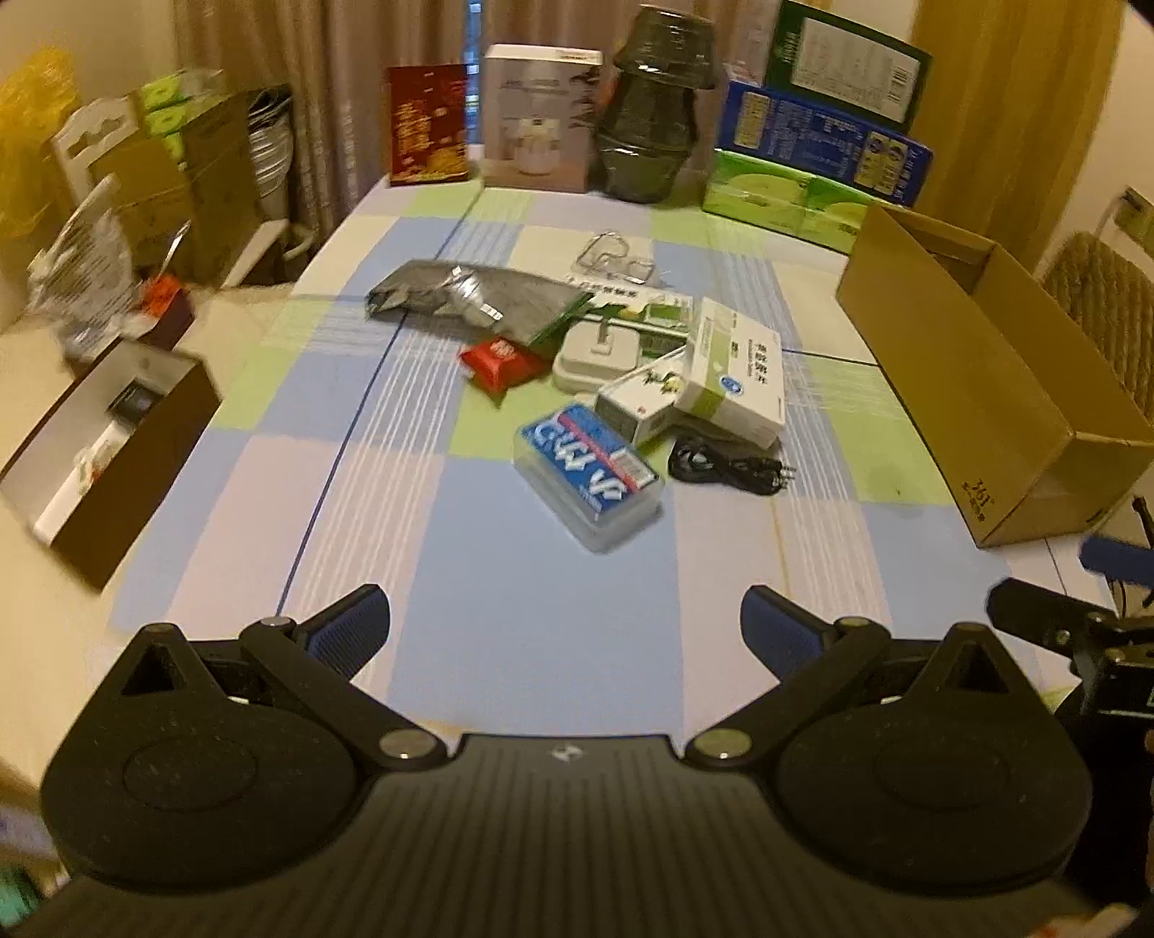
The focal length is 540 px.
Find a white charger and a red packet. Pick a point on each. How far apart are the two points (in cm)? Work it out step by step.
White charger: at (597, 356), depth ~ 38.6 cm
Red packet: at (500, 362), depth ~ 38.0 cm
Difference across the image ~ 7.0 cm
Depth difference = 38.6 - 38.0 = 0.6 cm
Total distance = sqrt(difference across the image**2 + depth difference**2) = sqrt(7.0**2 + 0.6**2) = 7.0 cm
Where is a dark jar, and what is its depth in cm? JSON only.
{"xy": [653, 104], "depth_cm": 53.0}
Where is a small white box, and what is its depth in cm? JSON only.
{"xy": [635, 409], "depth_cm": 33.8}
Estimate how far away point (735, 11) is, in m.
1.07
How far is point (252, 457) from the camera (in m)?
0.33
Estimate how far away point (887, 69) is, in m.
0.43
